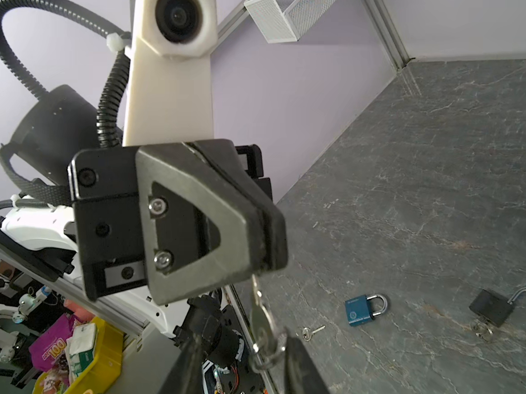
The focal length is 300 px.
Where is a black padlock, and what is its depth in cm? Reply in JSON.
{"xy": [491, 305], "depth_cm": 36.2}
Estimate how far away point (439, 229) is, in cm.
47.2
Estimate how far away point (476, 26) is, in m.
0.634
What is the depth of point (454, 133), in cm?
56.9
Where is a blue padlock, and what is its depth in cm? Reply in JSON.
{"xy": [359, 314], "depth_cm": 45.8}
